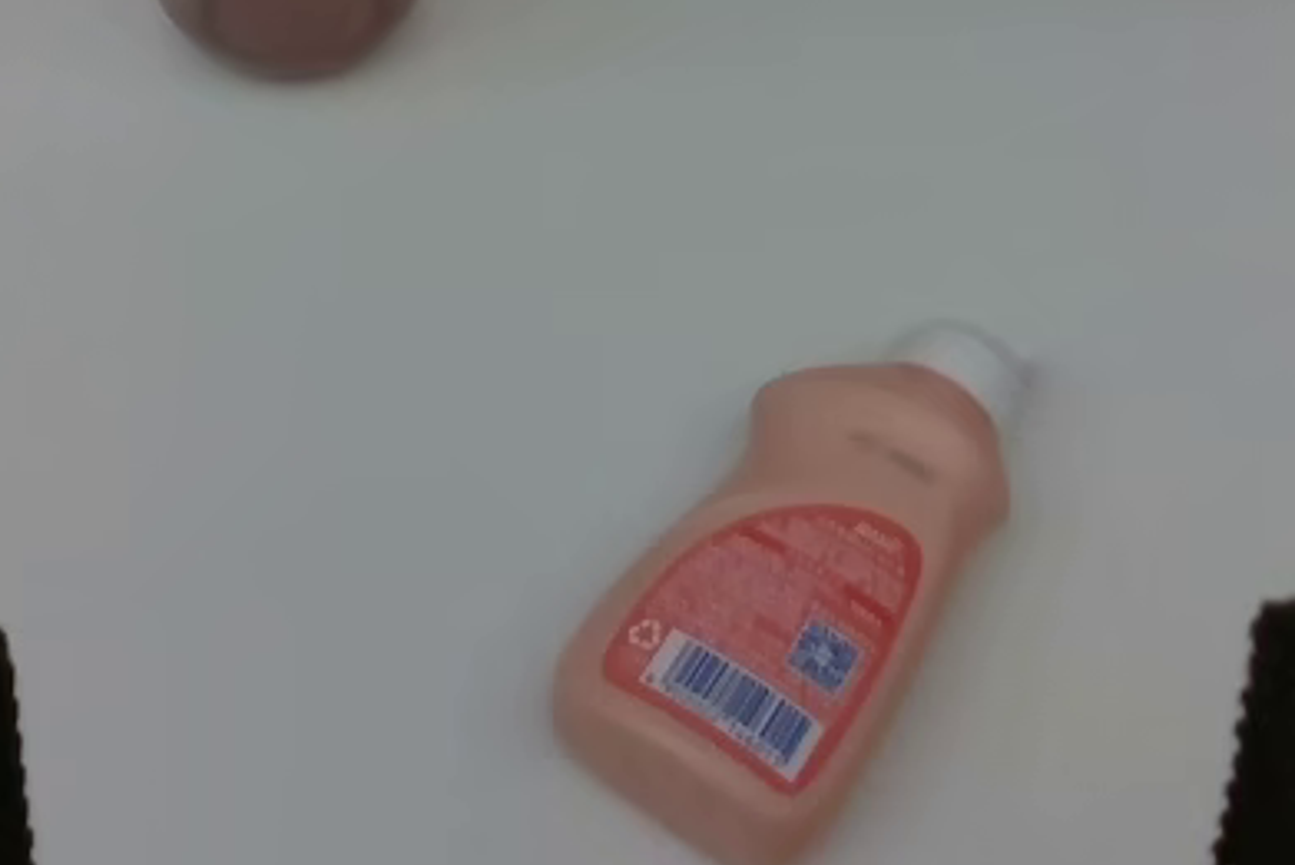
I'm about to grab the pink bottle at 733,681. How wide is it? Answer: Side to side, the width of the pink bottle at 733,681 is about 4.7 cm.
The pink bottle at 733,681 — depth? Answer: Relative to the camera, the pink bottle at 733,681 sits at a depth of 35.5 cm.
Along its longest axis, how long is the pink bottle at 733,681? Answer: At full length, the pink bottle at 733,681 measures close to 11.4 cm.
